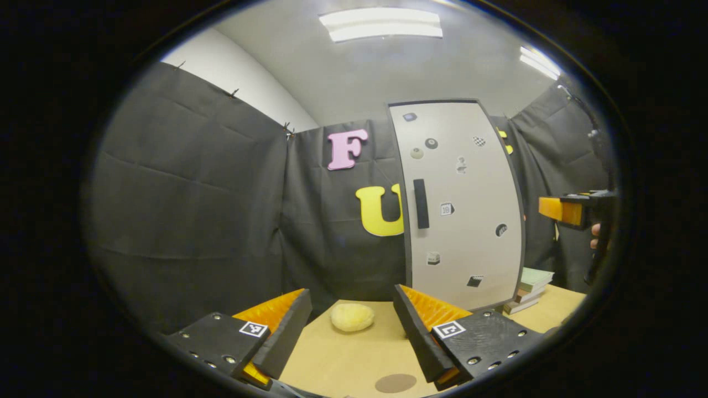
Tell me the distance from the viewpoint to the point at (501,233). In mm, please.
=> approx. 366 mm
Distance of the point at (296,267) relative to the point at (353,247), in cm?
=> approx. 38.9 cm
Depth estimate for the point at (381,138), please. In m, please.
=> approx. 1.145 m
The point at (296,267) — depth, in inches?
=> approx. 38.4 in
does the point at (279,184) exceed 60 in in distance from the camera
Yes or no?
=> no
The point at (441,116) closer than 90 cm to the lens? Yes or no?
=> yes
